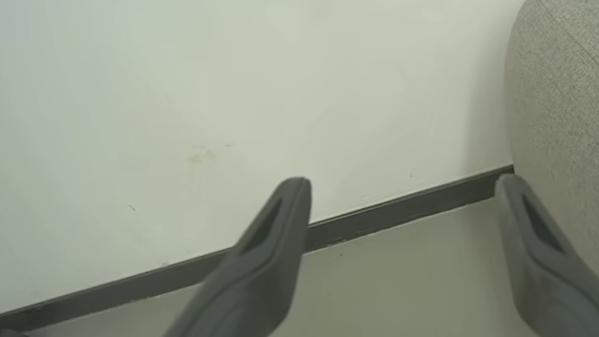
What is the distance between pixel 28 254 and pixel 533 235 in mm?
814

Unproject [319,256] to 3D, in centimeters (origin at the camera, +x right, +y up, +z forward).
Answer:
(3.0, -12.7, 69.5)

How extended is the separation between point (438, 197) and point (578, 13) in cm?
36.2

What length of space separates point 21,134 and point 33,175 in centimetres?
6.2

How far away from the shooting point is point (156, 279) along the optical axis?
0.779 m

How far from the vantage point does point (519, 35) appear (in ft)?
1.223

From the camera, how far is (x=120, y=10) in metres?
0.516

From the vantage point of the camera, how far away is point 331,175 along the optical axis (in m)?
0.624

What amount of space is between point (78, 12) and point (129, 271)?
40.2 cm

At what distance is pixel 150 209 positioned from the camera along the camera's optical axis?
692mm

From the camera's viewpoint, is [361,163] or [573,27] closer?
[573,27]

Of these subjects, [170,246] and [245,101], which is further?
[170,246]

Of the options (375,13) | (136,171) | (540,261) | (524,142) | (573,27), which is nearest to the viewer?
(540,261)

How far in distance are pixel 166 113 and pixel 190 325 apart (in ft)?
1.761

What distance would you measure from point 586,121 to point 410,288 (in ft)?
1.228

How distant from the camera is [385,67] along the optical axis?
51.6cm

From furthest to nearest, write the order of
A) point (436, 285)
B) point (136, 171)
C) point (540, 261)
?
point (136, 171) > point (436, 285) > point (540, 261)

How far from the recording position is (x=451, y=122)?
0.549 metres

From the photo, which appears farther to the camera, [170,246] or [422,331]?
[170,246]

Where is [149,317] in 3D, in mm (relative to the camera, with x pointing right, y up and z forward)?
(-217, -223, 772)

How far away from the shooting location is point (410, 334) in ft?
1.752

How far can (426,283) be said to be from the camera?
573mm

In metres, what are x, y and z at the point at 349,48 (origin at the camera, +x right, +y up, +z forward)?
(0.054, 0.129, 0.507)
